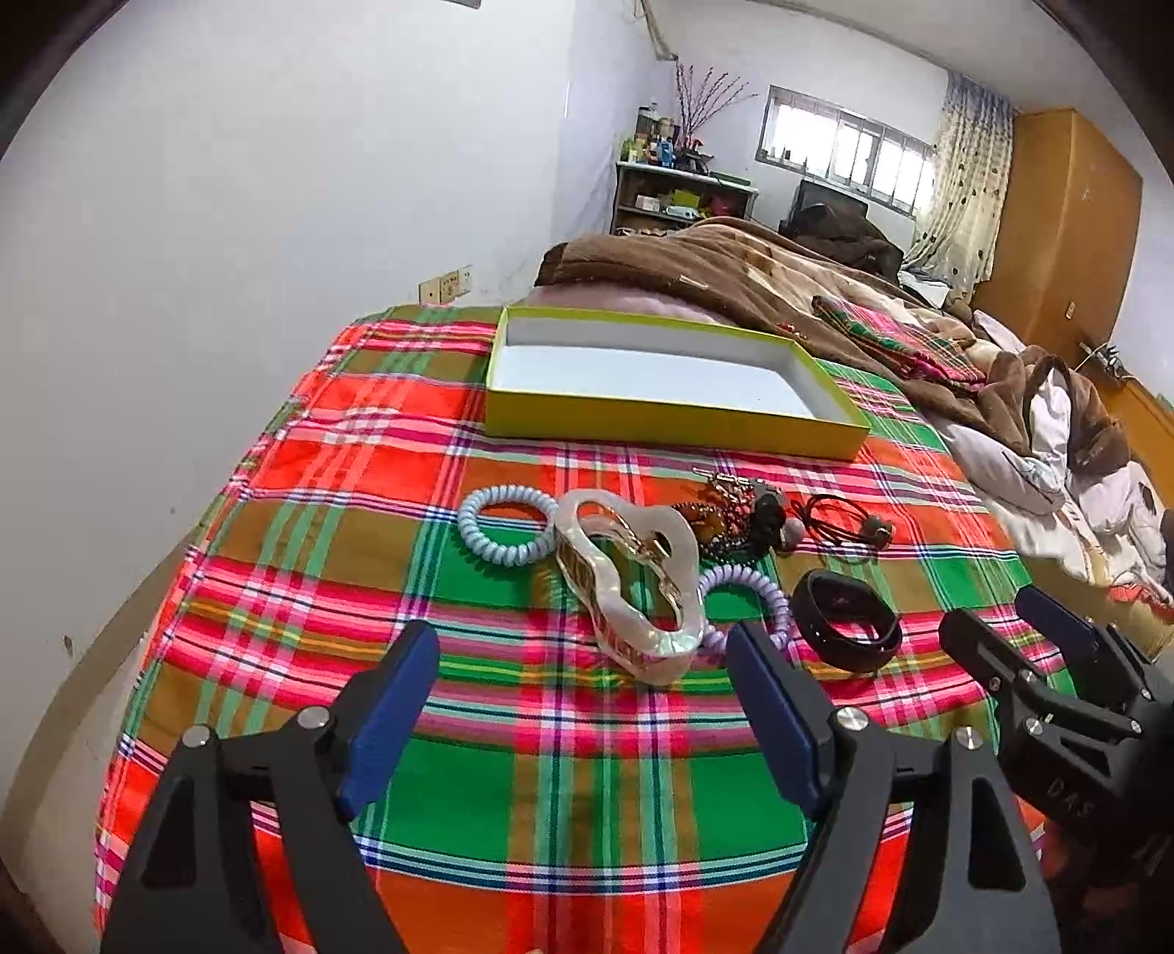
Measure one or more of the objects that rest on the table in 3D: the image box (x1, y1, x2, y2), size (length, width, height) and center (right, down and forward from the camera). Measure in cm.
white hair claw clip: [553, 489, 706, 685], [9.2, 4.7, 3.7], [1.6, 4.0, 18.1] cm
black fitness band: [790, 569, 903, 673], [6.9, 5.0, 2.1], [12.3, 6.8, 17.9] cm

